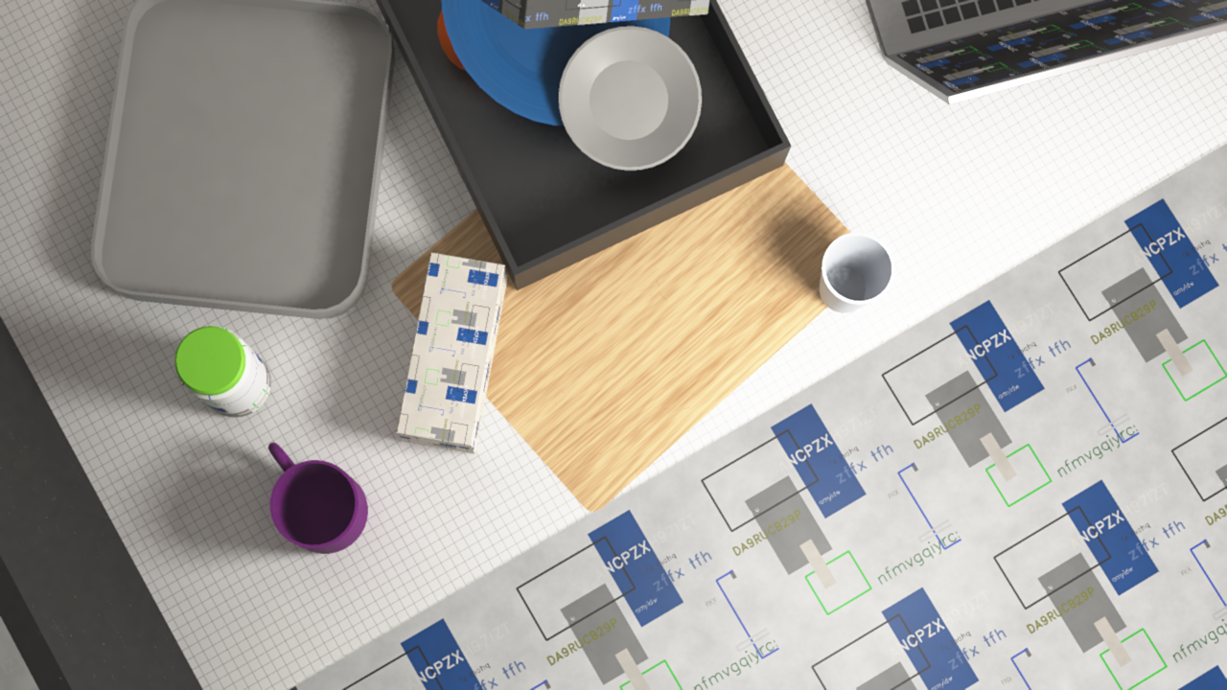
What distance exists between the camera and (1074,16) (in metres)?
1.919

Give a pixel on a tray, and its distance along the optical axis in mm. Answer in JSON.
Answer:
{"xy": [244, 155], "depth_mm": 1923}

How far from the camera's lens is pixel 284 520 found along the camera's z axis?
6.035ft

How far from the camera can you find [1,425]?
1620 millimetres

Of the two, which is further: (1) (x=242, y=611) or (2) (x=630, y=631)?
(2) (x=630, y=631)

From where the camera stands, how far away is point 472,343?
1825 millimetres

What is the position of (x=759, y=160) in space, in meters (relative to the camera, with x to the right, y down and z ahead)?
(0.143, -0.180, 1.859)

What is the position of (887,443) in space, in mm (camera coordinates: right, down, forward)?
(362, 130, 2517)

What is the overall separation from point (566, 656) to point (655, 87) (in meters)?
0.883

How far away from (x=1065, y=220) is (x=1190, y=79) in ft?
0.665

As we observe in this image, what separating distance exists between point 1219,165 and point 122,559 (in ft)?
5.179

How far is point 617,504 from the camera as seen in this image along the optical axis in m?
2.496

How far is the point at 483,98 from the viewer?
1.938 m

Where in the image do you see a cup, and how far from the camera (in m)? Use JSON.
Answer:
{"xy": [855, 272], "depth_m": 1.914}

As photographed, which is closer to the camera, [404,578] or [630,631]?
[404,578]

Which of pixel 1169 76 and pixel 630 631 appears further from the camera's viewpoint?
pixel 630 631

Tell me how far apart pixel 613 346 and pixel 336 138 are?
0.351 meters

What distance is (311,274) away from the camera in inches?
74.93

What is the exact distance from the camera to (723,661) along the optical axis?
2.464m
